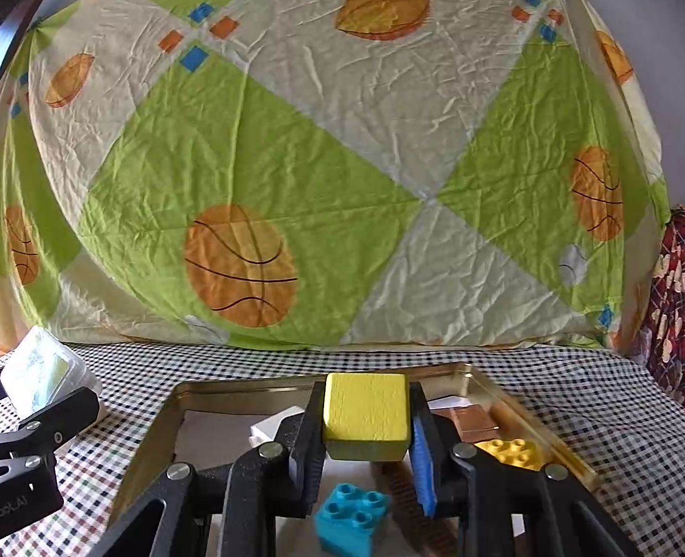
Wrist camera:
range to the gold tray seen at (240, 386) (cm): 26
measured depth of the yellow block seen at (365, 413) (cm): 9
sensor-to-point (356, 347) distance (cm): 42
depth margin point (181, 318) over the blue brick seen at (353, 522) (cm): 29
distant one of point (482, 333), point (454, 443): point (482, 333)
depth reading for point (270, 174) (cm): 37
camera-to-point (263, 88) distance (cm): 34
